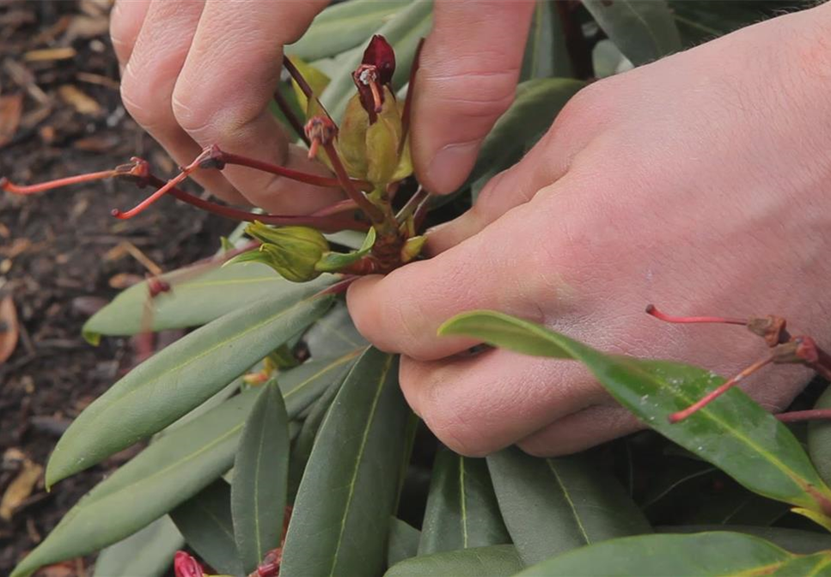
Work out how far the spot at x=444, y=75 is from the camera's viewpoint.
0.289 m
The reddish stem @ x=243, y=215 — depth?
0.291 m
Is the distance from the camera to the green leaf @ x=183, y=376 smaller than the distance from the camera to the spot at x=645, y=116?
No
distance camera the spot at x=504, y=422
0.286 m
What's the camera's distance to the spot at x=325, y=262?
0.297 m
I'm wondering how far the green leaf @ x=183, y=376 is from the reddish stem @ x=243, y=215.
0.045 m
